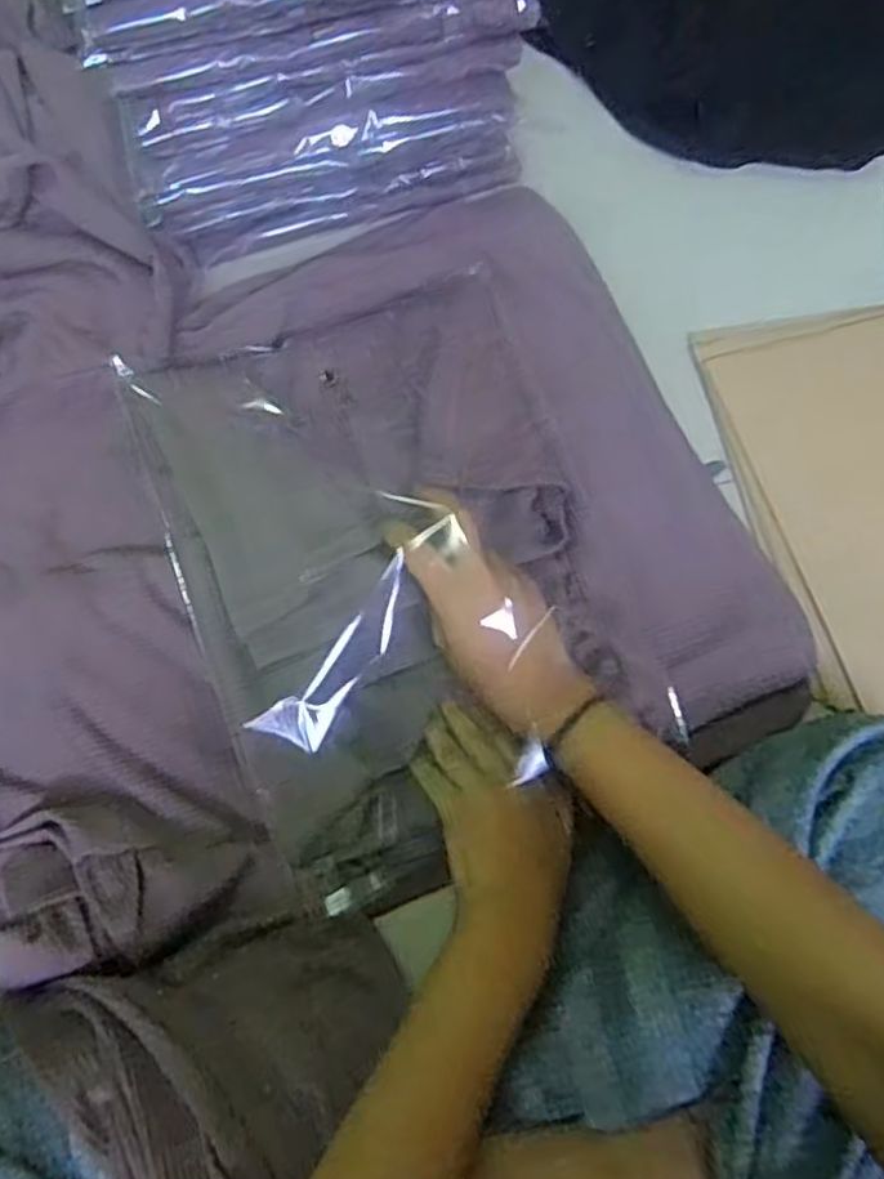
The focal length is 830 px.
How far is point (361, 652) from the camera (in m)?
0.479
